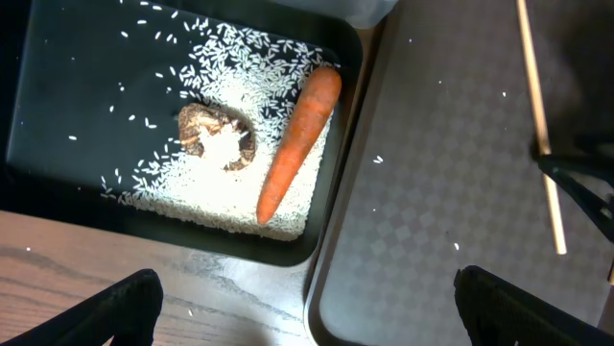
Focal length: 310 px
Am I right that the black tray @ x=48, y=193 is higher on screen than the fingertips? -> Yes.
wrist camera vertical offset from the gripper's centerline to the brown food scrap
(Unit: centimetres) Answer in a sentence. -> The up/down offset of the brown food scrap from the tool axis, in the gripper's frame, is 0.7 centimeters up.
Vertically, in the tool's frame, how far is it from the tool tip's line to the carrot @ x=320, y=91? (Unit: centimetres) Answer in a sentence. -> In the wrist camera image, the vertical offset of the carrot from the gripper's pointing line is 2.5 centimeters up.
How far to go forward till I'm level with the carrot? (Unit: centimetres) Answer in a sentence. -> The forward offset of the carrot from the gripper's fingertips along the approach axis is 16.4 centimeters.
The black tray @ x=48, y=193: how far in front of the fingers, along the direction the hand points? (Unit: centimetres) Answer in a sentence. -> The fingertips would come level with the black tray @ x=48, y=193 after a forward move of 14.9 centimeters.
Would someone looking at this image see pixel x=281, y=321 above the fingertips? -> No.
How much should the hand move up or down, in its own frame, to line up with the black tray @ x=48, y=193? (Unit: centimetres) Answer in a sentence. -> For the arm to point straight at the black tray @ x=48, y=193, its up/down shift in the gripper's frame is 5.4 centimeters down.
